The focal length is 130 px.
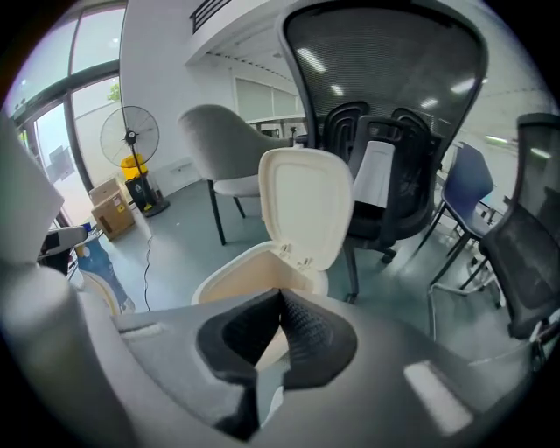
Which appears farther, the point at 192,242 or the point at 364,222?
the point at 192,242

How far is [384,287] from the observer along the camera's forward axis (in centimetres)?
56.9

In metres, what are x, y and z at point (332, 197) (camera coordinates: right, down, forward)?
(0.073, -0.038, 0.181)

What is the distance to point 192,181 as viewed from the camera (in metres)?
2.244

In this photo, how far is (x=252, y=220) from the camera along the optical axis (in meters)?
1.128

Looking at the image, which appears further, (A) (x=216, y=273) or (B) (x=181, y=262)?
(B) (x=181, y=262)

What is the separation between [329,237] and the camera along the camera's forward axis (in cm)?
21.3

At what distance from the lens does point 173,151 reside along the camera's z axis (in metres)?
1.801

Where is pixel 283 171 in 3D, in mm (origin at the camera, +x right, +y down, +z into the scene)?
(4, -92, 226)

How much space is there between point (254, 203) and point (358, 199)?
46.71 inches

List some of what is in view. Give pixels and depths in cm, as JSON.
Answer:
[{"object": "bin", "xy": [248, 271], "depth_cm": 33.3}]

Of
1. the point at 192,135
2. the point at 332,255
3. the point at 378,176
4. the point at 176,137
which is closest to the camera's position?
the point at 332,255

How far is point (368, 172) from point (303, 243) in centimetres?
23.5

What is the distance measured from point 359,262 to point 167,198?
8.901 feet

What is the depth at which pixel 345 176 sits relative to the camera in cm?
14.7

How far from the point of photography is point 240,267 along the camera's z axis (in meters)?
0.313

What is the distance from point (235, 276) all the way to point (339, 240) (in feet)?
0.851

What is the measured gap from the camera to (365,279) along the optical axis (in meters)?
0.627
